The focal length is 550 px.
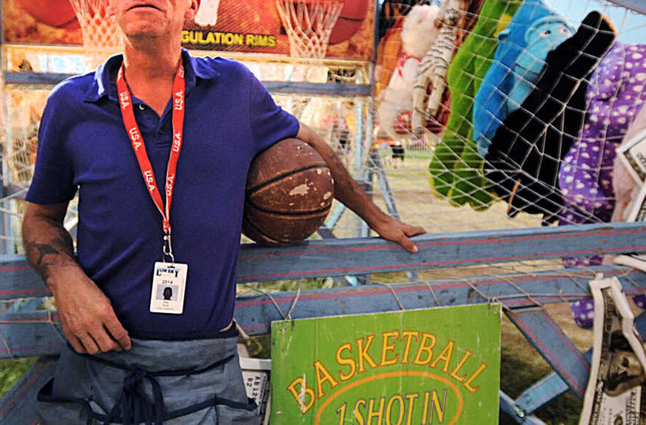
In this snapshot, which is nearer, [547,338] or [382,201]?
[547,338]

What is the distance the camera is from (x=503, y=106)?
3.54 meters

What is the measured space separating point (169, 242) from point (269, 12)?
3.43 m

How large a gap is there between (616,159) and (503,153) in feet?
2.39

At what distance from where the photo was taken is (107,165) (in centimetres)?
132

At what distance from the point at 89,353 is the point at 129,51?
778 mm

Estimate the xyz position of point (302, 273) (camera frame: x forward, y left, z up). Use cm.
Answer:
(174, 7, -19)

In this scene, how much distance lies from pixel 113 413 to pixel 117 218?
47 centimetres

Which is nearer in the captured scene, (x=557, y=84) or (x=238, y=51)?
(x=557, y=84)

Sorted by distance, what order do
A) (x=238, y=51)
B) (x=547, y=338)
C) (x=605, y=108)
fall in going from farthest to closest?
(x=238, y=51) → (x=605, y=108) → (x=547, y=338)

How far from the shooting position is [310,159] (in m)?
1.59

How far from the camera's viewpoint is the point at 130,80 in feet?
4.69

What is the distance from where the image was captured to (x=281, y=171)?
1556mm

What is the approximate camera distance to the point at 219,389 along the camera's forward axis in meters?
1.42

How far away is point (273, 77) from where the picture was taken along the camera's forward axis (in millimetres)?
4927

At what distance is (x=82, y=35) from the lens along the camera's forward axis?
3976mm

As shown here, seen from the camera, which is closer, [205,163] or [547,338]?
[205,163]

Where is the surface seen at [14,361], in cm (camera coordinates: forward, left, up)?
(412, 239, -114)

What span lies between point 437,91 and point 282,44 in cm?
129

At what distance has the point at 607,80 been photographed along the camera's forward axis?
9.89ft

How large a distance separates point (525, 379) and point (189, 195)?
11.4 ft

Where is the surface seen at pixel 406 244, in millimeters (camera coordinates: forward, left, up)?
(1810, -262, -100)

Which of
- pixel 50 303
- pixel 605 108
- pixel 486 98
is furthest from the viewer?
pixel 486 98
